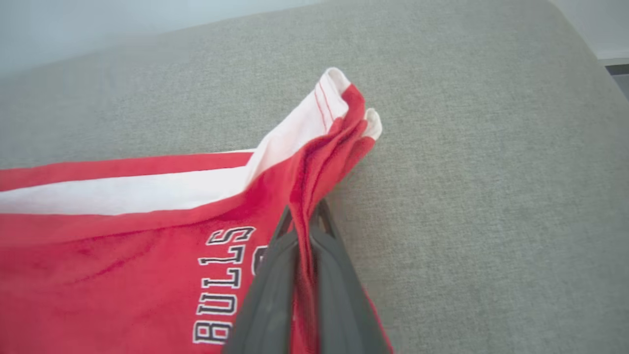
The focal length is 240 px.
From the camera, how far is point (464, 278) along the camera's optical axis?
0.136m

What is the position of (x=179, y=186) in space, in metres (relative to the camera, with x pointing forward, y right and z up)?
(0.159, -0.091, 0.006)

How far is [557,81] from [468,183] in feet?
0.419

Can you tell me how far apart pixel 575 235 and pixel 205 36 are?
356 millimetres

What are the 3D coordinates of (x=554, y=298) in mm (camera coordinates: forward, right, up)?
(127, 131, -57)

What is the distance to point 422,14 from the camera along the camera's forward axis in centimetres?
22.6

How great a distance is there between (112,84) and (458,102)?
0.324 meters

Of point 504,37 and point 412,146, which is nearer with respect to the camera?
point 412,146

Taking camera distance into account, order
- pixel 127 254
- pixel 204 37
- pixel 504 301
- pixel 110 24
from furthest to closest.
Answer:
pixel 110 24, pixel 204 37, pixel 127 254, pixel 504 301

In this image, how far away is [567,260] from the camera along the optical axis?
0.436 ft

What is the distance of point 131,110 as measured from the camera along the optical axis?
0.216m

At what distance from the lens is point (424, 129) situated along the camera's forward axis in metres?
0.173

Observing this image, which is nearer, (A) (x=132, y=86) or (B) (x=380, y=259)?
(B) (x=380, y=259)

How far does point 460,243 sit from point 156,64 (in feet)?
1.038

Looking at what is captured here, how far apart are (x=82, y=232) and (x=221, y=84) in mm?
155

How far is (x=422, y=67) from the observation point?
0.196 meters

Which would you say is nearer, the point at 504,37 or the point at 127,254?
the point at 127,254

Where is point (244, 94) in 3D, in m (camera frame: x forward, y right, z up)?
(0.205, -0.061, 0.086)

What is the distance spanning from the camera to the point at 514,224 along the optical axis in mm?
143

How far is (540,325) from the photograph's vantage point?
0.124m

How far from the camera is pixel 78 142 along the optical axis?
0.210m

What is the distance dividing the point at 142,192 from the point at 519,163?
0.253 m

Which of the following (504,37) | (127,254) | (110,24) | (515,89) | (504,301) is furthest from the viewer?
(110,24)
